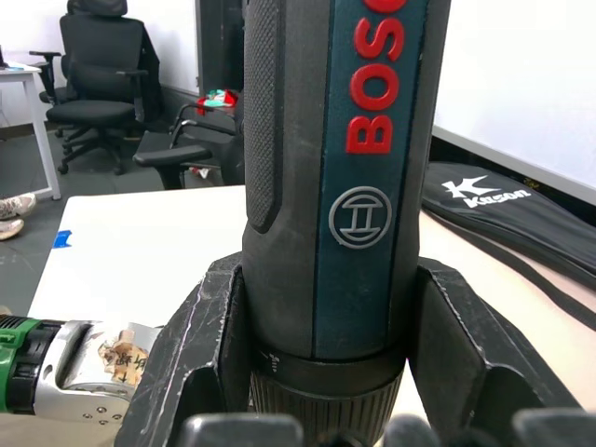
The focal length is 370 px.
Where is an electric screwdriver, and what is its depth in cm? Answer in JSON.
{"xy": [342, 74], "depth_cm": 5.7}
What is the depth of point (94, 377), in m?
0.216
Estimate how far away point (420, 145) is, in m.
0.064
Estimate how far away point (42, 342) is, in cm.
22.2
